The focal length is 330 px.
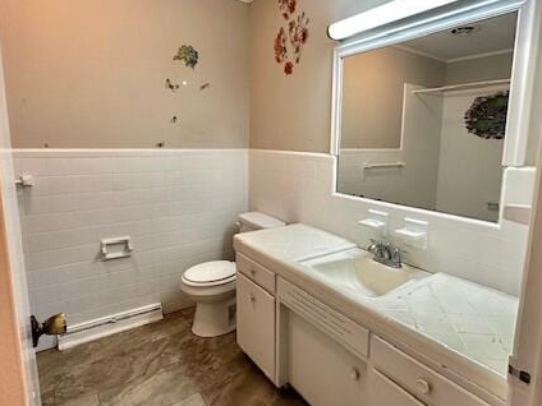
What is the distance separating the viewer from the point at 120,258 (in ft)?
7.59

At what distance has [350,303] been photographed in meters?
1.13

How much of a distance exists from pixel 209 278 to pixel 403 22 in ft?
5.81

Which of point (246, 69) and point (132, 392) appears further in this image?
point (246, 69)

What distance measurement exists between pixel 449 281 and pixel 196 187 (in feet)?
5.95

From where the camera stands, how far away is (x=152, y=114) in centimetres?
226

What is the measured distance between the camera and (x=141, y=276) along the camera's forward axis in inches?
94.3

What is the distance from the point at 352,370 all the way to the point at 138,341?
1.52m

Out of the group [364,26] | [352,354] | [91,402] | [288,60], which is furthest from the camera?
[288,60]

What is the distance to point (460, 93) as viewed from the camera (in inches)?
49.9

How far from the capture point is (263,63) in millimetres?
2364

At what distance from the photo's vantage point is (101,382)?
1892 millimetres

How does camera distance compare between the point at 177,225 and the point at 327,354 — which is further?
the point at 177,225

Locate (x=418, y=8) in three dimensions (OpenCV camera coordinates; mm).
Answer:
(612, -804, 1263)

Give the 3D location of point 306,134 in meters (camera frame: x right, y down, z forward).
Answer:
(0.23, -0.43, 2.04)

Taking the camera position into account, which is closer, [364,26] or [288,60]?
[364,26]

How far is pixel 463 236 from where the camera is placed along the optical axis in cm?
125

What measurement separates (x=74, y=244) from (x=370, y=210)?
1.79 meters

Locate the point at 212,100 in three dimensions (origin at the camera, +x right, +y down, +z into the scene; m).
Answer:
(-0.41, -0.76, 2.44)

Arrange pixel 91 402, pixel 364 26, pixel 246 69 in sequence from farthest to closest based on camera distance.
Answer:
pixel 246 69, pixel 91 402, pixel 364 26

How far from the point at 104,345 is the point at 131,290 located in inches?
13.7

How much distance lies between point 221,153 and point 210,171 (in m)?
0.16

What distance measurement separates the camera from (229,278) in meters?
2.15
